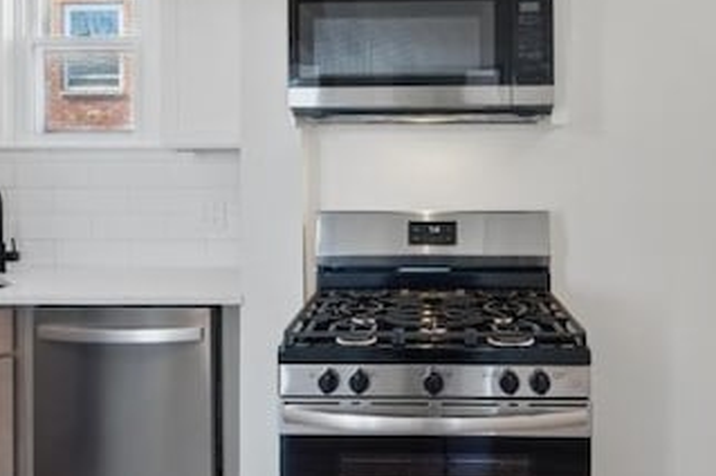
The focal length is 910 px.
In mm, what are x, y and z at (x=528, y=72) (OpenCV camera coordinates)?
(502, -484, 2630)

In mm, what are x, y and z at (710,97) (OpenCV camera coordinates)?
(1106, -440, 2778)

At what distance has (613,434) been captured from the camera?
2844 millimetres

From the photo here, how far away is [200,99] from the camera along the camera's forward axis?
10.3 feet

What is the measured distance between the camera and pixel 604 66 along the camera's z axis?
9.22ft

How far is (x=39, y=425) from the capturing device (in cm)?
288

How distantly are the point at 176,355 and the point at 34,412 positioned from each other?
49cm

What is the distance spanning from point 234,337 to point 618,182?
4.26 ft

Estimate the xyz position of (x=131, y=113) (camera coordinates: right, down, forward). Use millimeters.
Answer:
(-839, -464, 3423)

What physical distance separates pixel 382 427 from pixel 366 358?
157 mm

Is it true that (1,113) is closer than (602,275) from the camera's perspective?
No

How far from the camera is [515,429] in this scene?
1981 mm

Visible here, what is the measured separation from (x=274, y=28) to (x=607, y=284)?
1.31m

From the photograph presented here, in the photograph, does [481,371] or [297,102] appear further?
[297,102]

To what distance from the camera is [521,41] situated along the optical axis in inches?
103

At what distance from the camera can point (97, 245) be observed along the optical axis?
11.2ft

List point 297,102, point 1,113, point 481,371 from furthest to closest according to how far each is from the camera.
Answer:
point 1,113
point 297,102
point 481,371

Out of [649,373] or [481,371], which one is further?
[649,373]

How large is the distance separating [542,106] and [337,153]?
68cm

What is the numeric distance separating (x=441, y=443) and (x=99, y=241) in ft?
6.11

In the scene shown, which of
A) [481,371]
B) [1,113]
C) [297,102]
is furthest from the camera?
[1,113]

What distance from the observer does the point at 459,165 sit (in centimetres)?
288

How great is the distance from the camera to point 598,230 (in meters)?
2.84
